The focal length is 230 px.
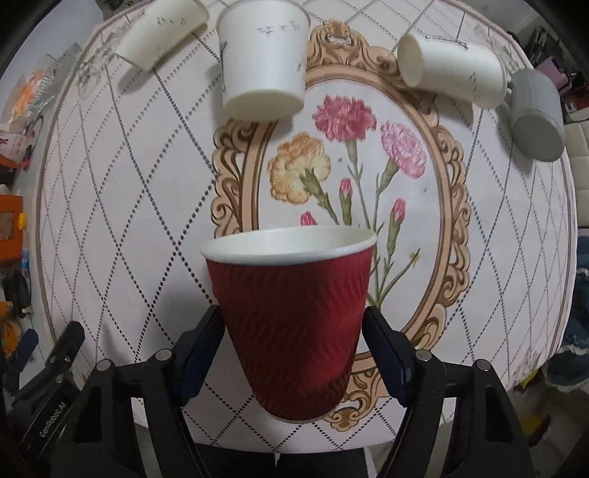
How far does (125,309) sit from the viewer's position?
0.166 metres

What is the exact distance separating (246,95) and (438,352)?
25.0 cm

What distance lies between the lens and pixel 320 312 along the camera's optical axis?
82 mm

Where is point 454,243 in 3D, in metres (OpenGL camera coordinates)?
(0.136, 0.005, -0.155)

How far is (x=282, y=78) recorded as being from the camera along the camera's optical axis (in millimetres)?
103

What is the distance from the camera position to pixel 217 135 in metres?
0.153

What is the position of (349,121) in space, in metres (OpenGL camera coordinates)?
(0.044, 0.099, -0.151)

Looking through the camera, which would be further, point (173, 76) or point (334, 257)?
point (173, 76)

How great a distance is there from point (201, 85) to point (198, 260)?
155 mm

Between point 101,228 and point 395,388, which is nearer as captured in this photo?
point 395,388

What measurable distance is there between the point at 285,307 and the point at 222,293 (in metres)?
0.029

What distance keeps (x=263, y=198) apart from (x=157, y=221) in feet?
0.295

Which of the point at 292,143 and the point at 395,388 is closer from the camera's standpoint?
the point at 395,388

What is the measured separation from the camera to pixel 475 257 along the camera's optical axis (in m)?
0.156

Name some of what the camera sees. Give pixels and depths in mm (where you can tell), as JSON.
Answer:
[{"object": "grey mug", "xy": [535, 117]}, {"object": "red ribbed paper cup", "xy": [290, 320], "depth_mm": 81}]

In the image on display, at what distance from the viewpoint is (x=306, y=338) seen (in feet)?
0.276

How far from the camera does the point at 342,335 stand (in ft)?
0.301

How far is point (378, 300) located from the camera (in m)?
0.160
